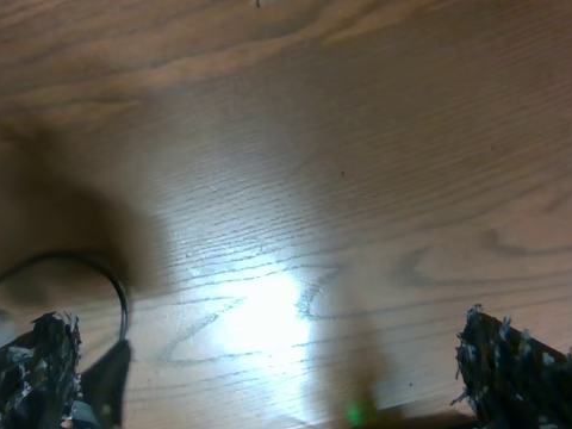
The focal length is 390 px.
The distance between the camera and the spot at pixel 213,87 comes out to 11 inches.
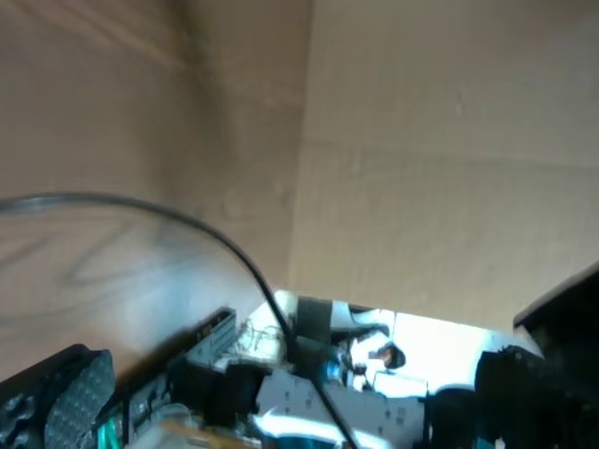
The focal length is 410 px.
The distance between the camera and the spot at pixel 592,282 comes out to 7 inches.
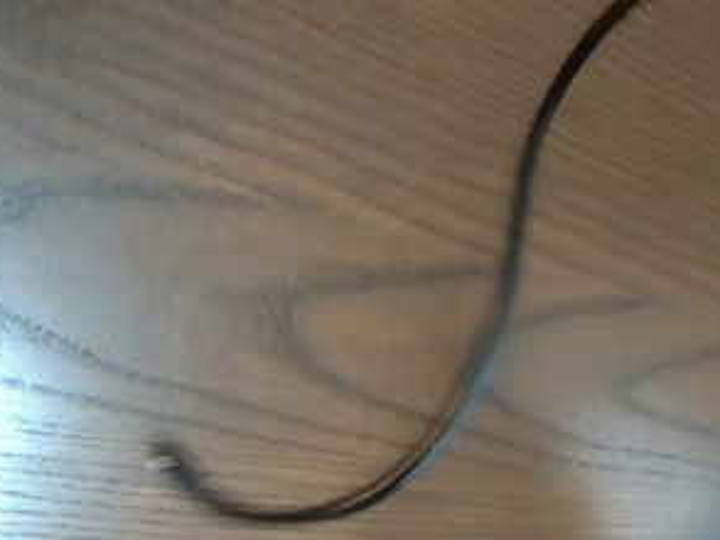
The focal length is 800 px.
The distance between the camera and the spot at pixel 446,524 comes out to 15 inches.
